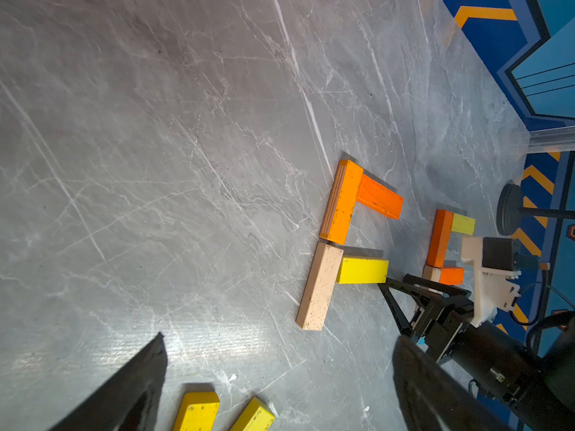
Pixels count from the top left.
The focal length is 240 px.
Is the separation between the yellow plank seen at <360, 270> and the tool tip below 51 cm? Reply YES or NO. YES
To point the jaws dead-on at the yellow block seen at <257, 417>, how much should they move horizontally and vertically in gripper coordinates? 2.4 cm to the left and 18.7 cm down
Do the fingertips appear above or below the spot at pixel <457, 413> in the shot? above
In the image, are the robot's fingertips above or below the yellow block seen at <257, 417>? above
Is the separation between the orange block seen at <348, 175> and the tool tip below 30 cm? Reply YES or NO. YES
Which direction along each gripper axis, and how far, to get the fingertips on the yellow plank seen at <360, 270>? 9.6 cm to the right, 10.4 cm down and 17.4 cm forward
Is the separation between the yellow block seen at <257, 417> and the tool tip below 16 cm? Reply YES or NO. NO
